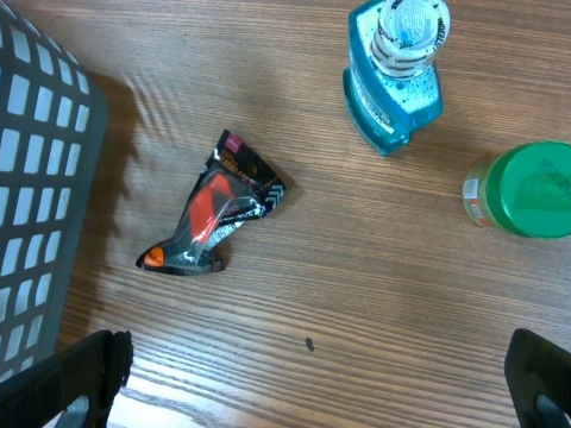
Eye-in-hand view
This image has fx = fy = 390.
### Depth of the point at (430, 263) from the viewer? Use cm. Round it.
33 cm

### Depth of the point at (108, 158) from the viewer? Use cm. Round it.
37 cm

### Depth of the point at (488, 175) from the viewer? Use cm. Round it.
26 cm

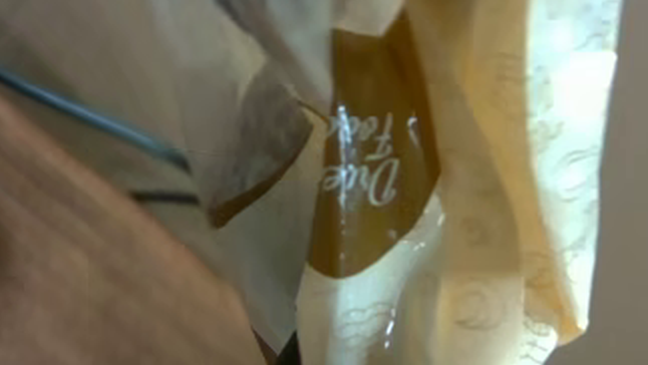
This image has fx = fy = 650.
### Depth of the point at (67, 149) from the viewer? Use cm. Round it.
28 cm

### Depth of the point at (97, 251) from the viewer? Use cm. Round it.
27 cm

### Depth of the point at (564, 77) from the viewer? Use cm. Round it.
8 cm

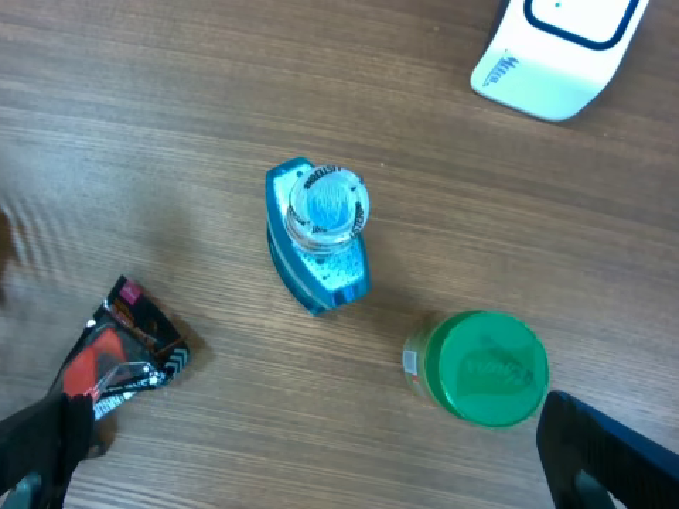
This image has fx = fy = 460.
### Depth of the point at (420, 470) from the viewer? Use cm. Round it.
33 cm

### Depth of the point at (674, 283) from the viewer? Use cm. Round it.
38 cm

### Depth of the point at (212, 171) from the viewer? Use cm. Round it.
35 cm

